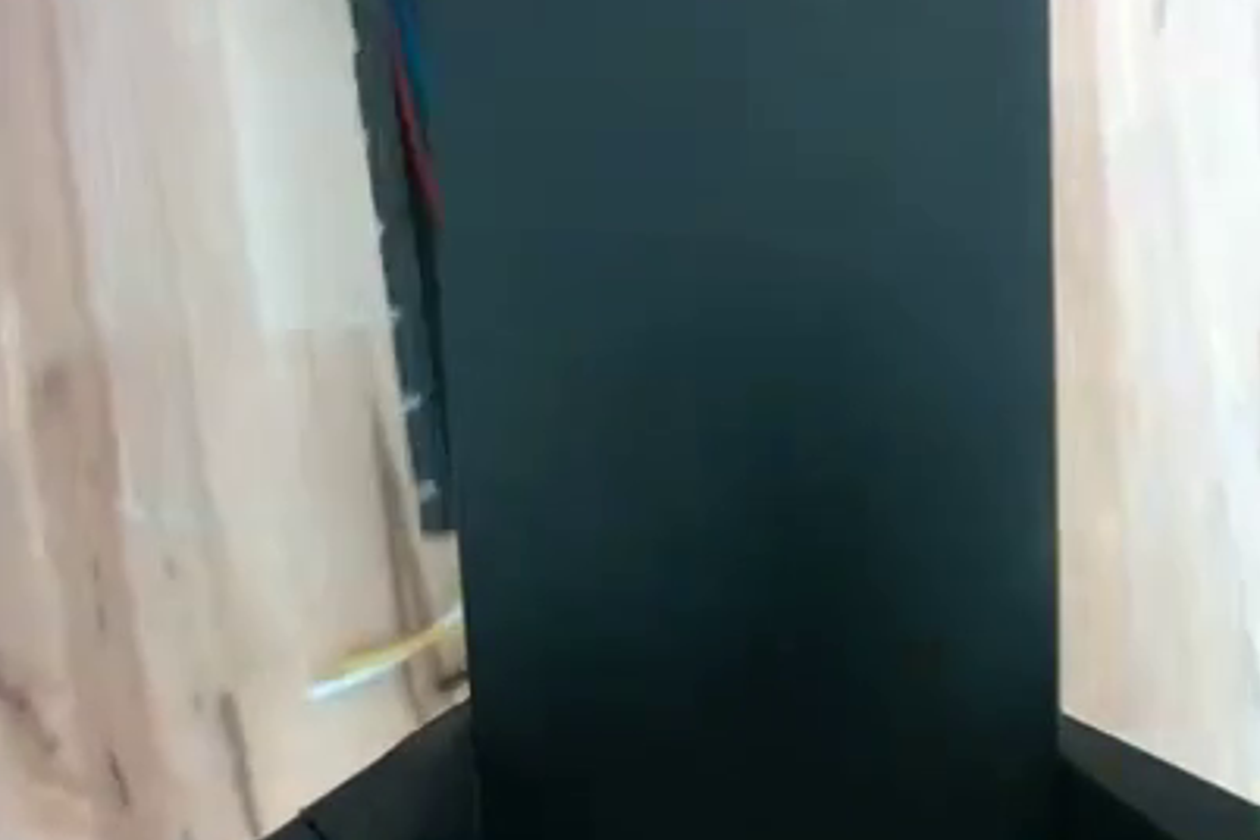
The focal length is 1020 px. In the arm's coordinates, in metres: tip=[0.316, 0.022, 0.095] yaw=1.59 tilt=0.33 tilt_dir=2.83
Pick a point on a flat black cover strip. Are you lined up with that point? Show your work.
Flat black cover strip: at (738, 449)
Going straight down, the gripper lands at: (750, 721)
Error right in the picture ≈ -0.007 m
Error up in the picture ≈ 0.027 m
Picture right, in the arm's axes = (cos(yaw), sin(yaw)) = (cos(1.59), sin(1.59)) = (-0.019, 1.000)
Picture up, in the arm's axes = (-sin(yaw), cos(yaw)) = (-1.000, -0.019)
Move = error right × picture right + error up × picture up = -0.007 × (-0.019, 1.000) + 0.027 × (-1.000, -0.019) = (-0.027, -0.008) m
New position = tip + move = (0.316, 0.022) + (-0.027, -0.008) = (0.289, 0.014) m
Length of the move = √((-0.027)² + (-0.008)²) = 0.028 m
Lined up (within 0.02 m)? 0.028 ≥ 0.02, so no
